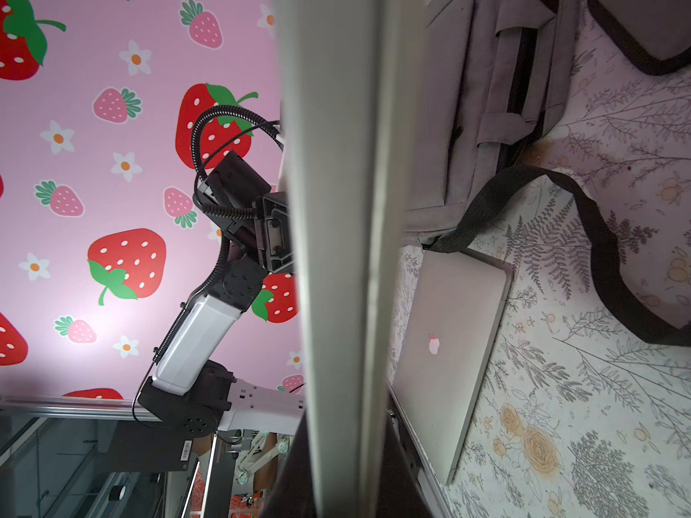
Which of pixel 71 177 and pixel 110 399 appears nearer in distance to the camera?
pixel 71 177

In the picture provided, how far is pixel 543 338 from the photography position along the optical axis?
0.316 metres

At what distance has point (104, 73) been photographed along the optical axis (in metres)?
0.607

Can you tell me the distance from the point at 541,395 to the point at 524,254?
146mm

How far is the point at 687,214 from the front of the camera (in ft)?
0.713

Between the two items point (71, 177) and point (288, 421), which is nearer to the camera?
point (288, 421)

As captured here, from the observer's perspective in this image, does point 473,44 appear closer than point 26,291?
Yes

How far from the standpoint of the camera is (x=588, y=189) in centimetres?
29.1

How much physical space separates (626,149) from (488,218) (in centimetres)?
13.7

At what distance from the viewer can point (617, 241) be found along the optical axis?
0.259 metres

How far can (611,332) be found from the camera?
0.255 m

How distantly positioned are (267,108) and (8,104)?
52.3 centimetres

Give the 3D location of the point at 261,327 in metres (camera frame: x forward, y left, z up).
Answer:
(0.829, 0.239, -0.181)

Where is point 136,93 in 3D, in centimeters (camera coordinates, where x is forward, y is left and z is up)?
(62.7, 46.0, 34.0)

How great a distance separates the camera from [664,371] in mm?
219

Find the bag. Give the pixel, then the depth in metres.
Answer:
[472,113], 0.399 metres

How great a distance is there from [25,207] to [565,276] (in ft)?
3.339

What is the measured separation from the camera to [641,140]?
251 millimetres
